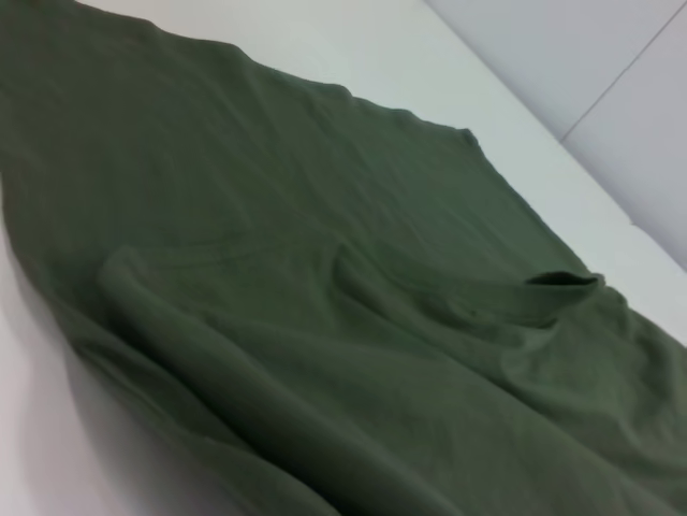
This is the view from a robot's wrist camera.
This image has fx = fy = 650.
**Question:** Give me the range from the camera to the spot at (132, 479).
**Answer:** Roughly 218 millimetres.

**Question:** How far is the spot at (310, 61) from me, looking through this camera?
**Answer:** Roughly 617 millimetres.

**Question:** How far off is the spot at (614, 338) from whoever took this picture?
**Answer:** Roughly 532 millimetres.

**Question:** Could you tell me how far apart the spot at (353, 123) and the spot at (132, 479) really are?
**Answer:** Roughly 400 millimetres.

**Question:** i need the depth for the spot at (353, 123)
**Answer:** Roughly 560 millimetres.

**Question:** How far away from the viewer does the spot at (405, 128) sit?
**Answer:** Roughly 622 millimetres.

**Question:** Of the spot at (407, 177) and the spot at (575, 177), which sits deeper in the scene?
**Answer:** The spot at (575, 177).

